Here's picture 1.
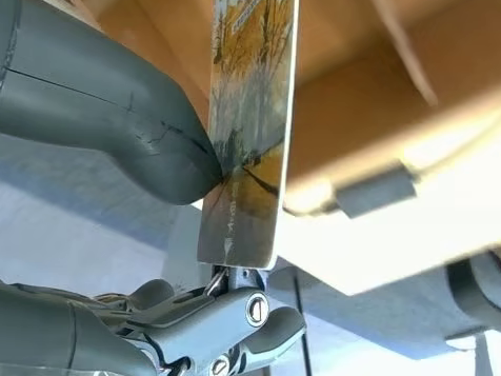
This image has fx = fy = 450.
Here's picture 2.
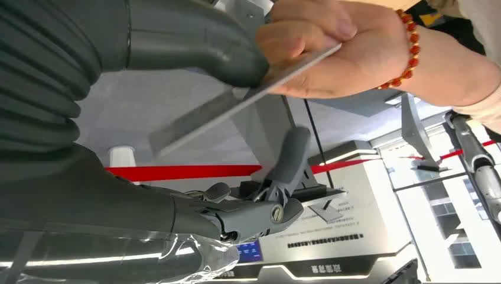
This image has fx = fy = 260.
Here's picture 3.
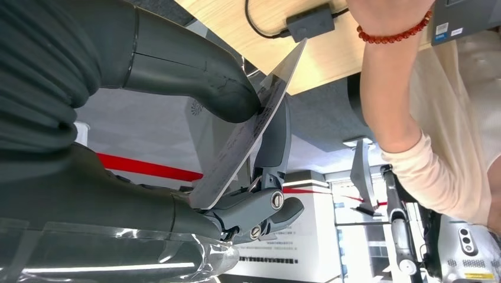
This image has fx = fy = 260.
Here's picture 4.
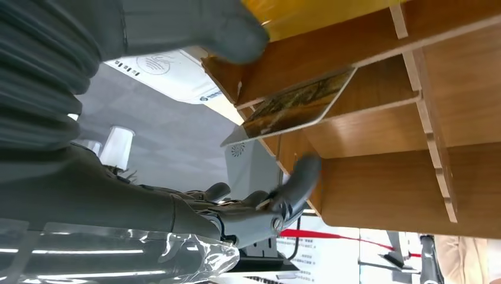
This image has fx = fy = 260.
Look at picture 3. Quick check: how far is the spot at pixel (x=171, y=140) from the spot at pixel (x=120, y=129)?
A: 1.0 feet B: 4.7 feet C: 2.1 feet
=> C
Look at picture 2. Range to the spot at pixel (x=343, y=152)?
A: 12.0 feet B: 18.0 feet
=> B
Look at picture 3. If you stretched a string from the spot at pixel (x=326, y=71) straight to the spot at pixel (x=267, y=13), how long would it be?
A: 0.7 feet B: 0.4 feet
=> A
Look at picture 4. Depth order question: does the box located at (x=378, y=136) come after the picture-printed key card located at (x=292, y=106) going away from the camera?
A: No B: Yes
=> B
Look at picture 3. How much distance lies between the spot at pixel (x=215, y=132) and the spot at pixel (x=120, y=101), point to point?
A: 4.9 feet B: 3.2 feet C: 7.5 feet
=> A
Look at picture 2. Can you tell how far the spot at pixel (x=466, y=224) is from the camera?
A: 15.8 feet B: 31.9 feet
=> A
